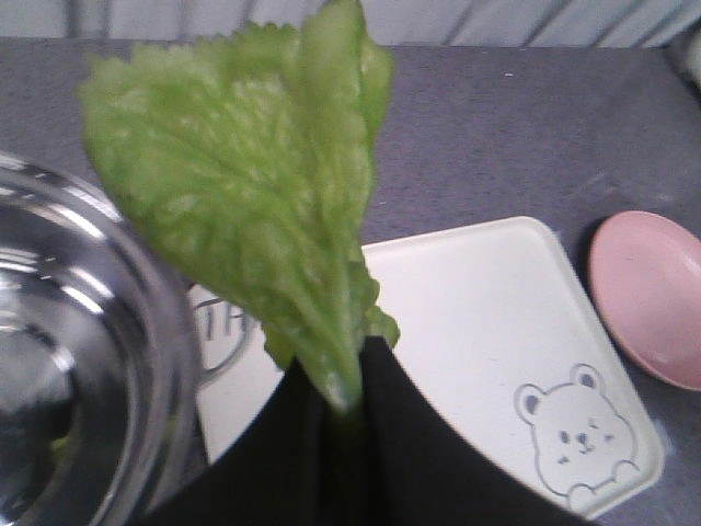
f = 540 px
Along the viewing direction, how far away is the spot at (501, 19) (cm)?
~67.8 cm
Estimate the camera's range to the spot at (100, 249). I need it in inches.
~11.6 in
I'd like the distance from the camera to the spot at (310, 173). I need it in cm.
~11.0 cm
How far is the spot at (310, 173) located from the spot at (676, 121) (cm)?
~84.3 cm
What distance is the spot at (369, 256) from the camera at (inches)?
~19.1 in
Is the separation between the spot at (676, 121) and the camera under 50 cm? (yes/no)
no
